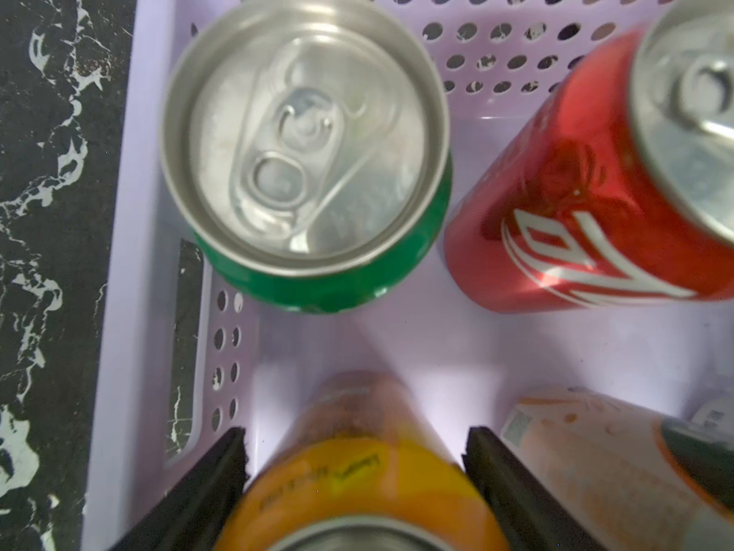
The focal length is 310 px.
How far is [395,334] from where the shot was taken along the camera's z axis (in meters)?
0.164

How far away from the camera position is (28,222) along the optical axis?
0.557ft

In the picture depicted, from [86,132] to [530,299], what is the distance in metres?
0.251

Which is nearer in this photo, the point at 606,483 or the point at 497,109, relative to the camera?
the point at 606,483

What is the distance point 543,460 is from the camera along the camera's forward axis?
12.2 centimetres

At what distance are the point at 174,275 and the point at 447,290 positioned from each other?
126 millimetres

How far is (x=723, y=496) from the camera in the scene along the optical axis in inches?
2.88

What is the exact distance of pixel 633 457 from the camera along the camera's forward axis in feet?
0.304

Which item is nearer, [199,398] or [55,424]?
[199,398]

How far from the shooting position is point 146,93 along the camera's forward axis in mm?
92

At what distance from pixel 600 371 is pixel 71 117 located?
1.078 ft

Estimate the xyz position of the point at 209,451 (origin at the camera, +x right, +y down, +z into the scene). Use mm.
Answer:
(-39, 41, 77)

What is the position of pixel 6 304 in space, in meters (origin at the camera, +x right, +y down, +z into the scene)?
(-0.197, 0.015, 0.164)

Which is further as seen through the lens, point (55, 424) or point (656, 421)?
point (55, 424)

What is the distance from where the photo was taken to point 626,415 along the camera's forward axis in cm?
11.1

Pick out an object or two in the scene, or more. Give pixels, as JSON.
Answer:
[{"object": "upright orange can", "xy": [358, 491]}]

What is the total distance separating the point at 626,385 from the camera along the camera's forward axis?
0.541 ft

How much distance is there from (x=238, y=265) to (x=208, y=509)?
0.051m
